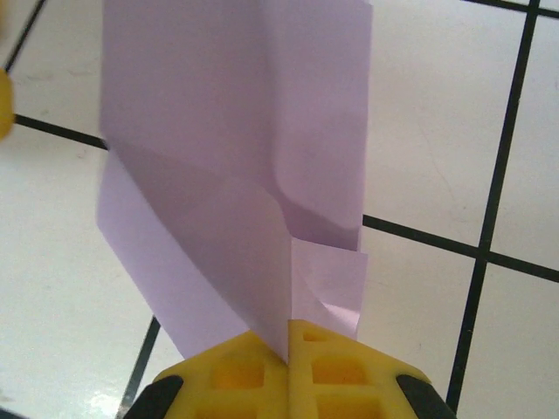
Which is nearer to the camera, would you say: the spot at column 217, row 367 or the spot at column 168, row 271?
=> The spot at column 217, row 367
From where this photo was taken, how far away is the tiled table near column 454, row 131? Measure in cm.
=> Around 12.6 cm
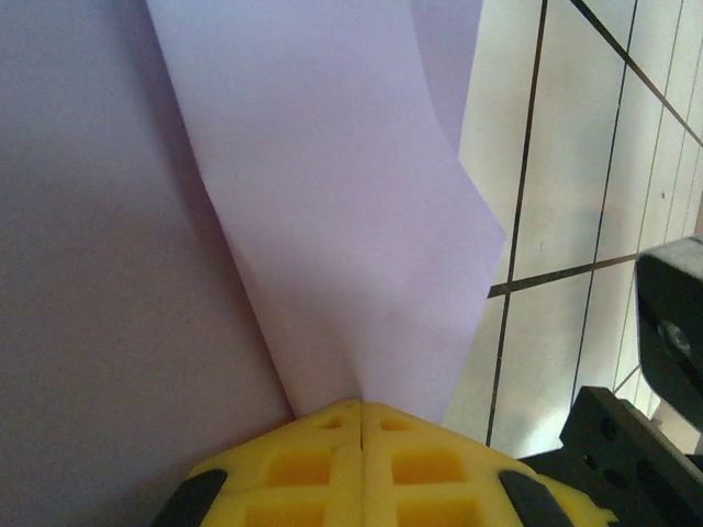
Which is nearer to the camera, would you say: the spot at column 480, row 141 or the sheet near column 331, row 220?
=> The sheet near column 331, row 220
From where this photo was taken, how far away is the spot at column 650, row 213? Measure in cm.
=> Around 30.2 cm
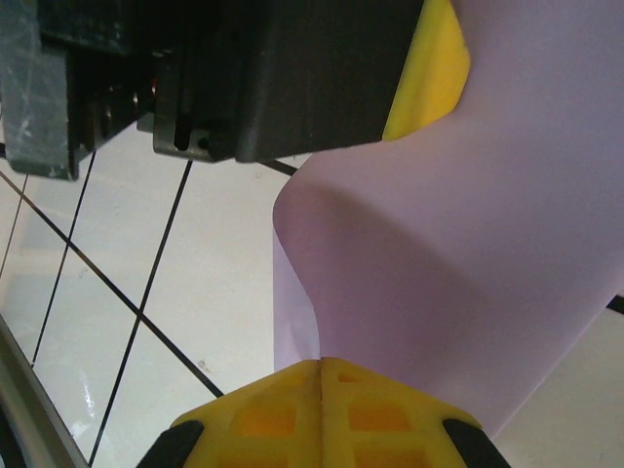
Which is nearer to the camera, would you say: the sheet near column 468, row 244 or the spot at column 58, row 377?
=> The sheet near column 468, row 244
From where this photo was taken, how far away is the spot at column 419, row 205? Measure in cm.
=> Around 12.3 cm
